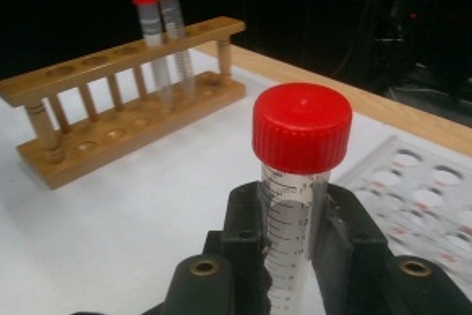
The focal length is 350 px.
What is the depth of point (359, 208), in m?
0.085
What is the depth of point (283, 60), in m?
1.633
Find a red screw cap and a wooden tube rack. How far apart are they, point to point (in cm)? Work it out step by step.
Red screw cap: at (304, 112), depth ~ 5.8 cm
Wooden tube rack: at (77, 148), depth ~ 32.1 cm
Difference in the image plane ~ 17.2 cm
Depth difference = 32.1 - 5.8 = 26.3 cm
Total distance = sqrt(difference in the image plane**2 + depth difference**2) = sqrt(17.2**2 + 26.3**2) = 31.4 cm
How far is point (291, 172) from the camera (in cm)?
6.2
